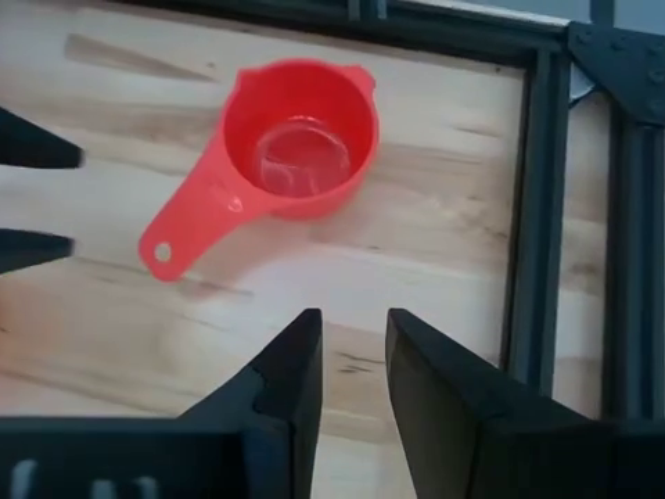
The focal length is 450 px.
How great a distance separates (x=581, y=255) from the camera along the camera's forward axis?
255mm

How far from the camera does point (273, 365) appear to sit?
0.073 metres

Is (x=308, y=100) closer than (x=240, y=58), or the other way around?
(x=308, y=100)

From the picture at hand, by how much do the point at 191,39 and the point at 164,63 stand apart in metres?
0.025

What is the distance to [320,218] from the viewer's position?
0.262 m

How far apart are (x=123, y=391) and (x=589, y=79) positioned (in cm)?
32.0

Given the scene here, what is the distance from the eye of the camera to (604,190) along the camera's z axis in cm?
26.6

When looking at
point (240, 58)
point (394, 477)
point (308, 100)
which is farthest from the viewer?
point (240, 58)

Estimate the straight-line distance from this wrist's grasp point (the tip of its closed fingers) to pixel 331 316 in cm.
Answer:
13.9

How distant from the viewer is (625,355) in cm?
23.1

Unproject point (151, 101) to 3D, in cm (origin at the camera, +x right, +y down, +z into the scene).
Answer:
(-11.5, -9.4, 27.8)

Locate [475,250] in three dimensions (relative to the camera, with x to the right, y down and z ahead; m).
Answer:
(0.083, 0.001, 0.263)

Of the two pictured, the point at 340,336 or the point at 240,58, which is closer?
the point at 340,336

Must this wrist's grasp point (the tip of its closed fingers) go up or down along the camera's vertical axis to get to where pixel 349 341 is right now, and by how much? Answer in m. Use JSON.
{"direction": "down", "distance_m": 0.031}

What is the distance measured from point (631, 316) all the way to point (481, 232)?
8.7cm

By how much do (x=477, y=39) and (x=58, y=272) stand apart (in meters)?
0.288

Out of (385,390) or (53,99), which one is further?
(53,99)

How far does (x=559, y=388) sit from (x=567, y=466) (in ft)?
0.719

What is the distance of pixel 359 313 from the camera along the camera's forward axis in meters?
0.249

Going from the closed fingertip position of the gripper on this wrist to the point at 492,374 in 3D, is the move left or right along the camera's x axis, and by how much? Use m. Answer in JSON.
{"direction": "right", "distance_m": 0.019}

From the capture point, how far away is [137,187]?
262 millimetres

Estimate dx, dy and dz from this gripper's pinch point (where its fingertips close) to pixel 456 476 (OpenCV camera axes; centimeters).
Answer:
(1.2, 1.4, -4.3)

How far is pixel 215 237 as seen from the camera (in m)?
0.212

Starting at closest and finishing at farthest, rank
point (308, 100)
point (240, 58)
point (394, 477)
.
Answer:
point (394, 477), point (308, 100), point (240, 58)

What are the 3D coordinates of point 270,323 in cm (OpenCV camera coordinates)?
(-3.4, 4.1, 24.5)

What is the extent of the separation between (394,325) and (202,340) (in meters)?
0.170

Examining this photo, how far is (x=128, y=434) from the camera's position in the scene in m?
0.032
